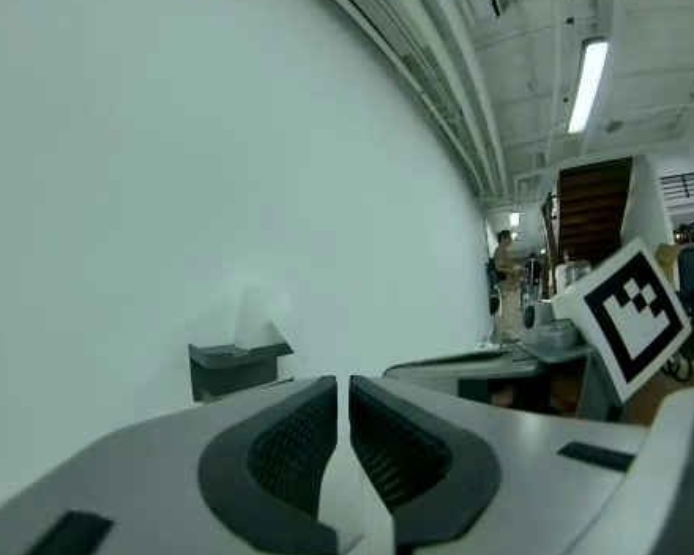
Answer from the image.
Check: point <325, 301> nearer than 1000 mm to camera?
Yes.
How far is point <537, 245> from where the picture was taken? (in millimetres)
4761 mm.
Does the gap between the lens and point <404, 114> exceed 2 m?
No.
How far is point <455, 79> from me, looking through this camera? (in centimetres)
124.9 cm.
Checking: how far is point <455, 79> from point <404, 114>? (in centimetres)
50.7 cm.
